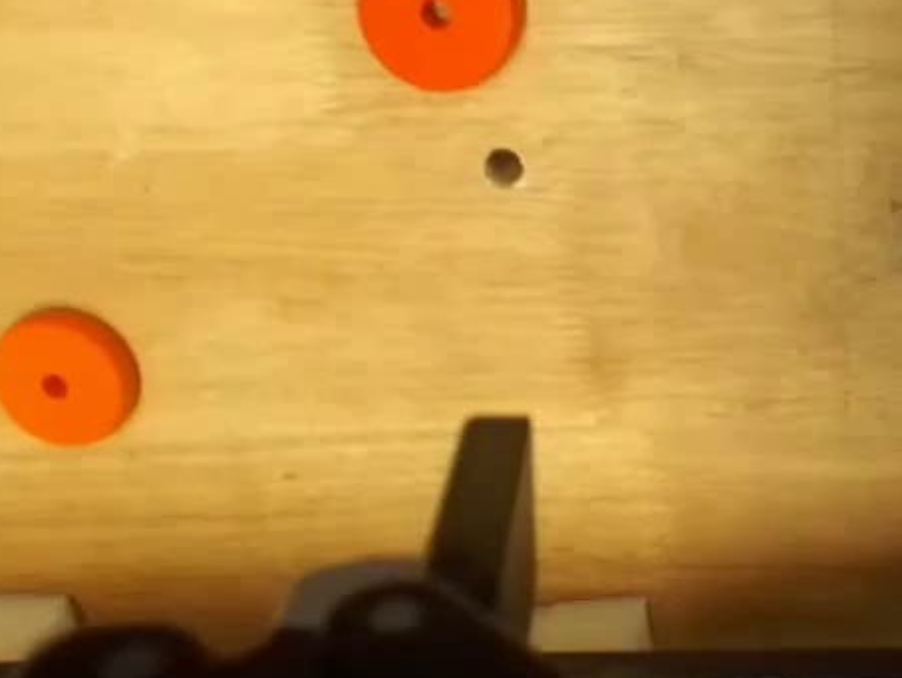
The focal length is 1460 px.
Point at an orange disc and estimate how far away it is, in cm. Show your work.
Position in the image: (438, 2)
Edge pixels: (358, 8), (523, 8)
Span in pixels = 523 − 358 = 165 px
Actual span ≈ 3.8 cm
Depth = focal length × actual span ÷ span in pixels = 1460 × 3.8 ÷ 165 = 33.6 cm
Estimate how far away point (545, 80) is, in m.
0.341
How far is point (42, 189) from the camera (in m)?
0.370
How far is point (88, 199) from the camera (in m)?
0.370
